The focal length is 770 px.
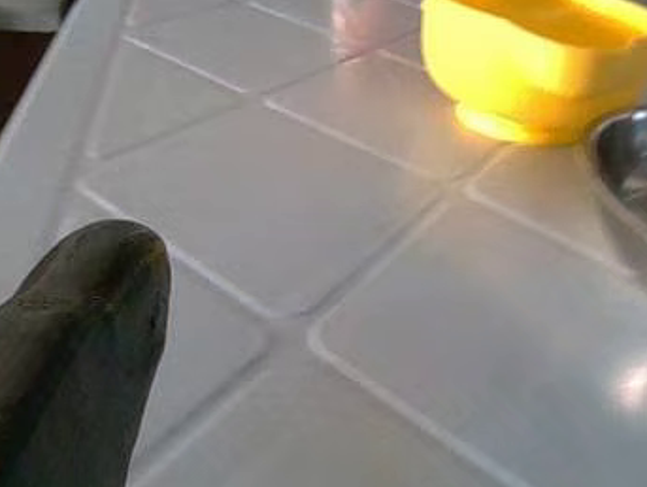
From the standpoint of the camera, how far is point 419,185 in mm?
290

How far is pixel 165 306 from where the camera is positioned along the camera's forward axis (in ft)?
0.338

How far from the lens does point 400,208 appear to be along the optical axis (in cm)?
27.3

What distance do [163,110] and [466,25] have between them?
0.431ft

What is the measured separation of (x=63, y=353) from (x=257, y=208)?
0.193m

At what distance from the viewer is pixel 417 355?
0.205 meters

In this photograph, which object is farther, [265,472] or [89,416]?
[265,472]

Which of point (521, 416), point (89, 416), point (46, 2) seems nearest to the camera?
point (89, 416)

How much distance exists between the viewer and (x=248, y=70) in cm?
37.6

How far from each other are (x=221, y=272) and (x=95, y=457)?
0.152 m

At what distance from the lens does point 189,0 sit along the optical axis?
1.536 ft

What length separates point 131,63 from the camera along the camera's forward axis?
0.367 meters

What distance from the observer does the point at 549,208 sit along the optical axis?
0.283m

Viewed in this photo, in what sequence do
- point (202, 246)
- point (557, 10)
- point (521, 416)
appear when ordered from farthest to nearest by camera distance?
point (557, 10) → point (202, 246) → point (521, 416)

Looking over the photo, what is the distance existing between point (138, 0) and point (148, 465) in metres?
0.357

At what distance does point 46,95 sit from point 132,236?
10.12 inches

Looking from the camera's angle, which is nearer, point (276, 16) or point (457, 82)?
point (457, 82)

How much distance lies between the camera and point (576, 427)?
0.187 meters

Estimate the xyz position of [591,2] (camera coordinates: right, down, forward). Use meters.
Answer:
(0.132, -0.119, 0.366)

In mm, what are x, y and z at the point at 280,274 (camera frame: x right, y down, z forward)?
(-13, 9, 230)

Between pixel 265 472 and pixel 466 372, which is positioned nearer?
pixel 265 472

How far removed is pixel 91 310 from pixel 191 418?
0.105m

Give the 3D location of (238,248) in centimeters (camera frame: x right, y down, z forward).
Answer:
(-2.6, 0.1, 23.9)
